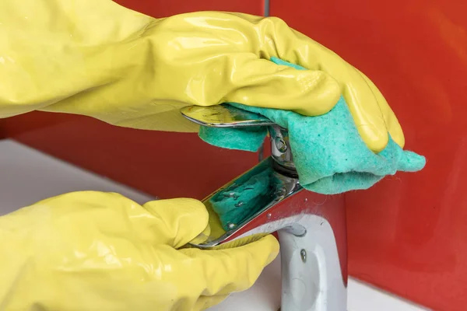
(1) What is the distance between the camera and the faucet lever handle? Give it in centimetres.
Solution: 50.6 centimeters
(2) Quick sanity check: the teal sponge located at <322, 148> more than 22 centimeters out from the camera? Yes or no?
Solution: Yes
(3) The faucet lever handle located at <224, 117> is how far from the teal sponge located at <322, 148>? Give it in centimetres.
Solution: 6.9 centimeters
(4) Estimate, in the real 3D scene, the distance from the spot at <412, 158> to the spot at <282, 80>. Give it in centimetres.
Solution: 11.6 centimeters
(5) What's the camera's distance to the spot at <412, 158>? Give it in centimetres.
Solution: 54.3 centimeters
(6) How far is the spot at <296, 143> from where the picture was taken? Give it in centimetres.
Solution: 49.7 centimeters
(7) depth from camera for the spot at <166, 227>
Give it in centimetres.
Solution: 52.0 centimeters
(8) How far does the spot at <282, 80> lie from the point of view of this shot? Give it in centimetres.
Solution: 50.3 centimeters
